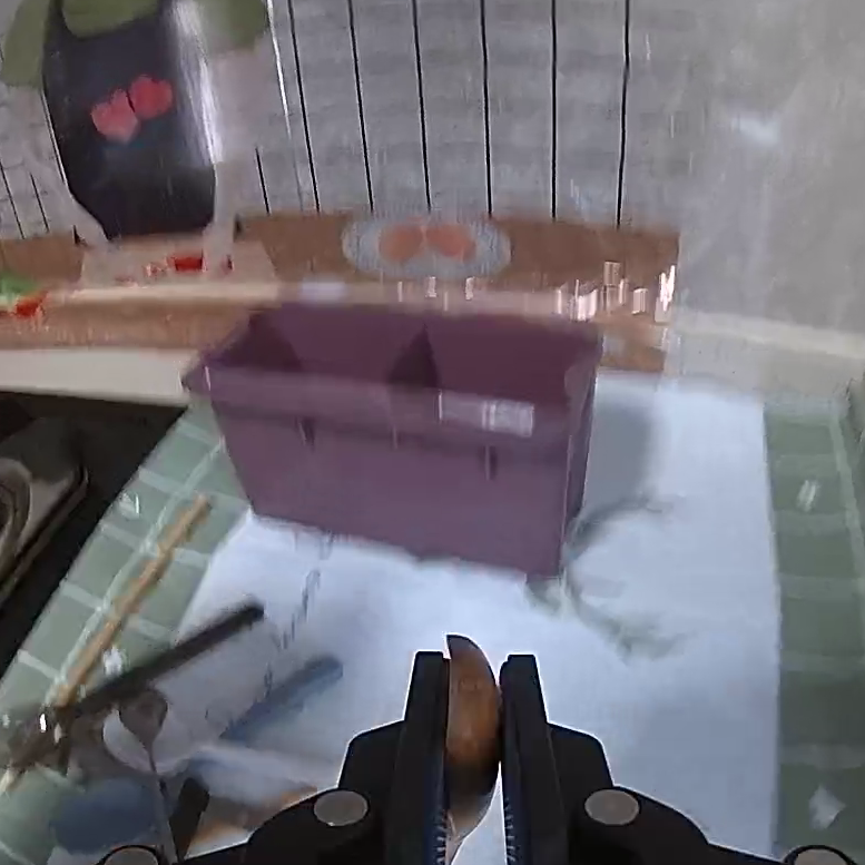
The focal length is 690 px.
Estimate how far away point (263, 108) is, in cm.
38.9
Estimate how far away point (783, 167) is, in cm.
33.9
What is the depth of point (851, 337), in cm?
39.7
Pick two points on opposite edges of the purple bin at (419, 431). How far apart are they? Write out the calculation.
Actual size ≈ 12.2 cm
Opposite edges: (372, 538), (399, 311)
Size in the image = √((399 − 372)² + (538 − 311)²) = 229 px
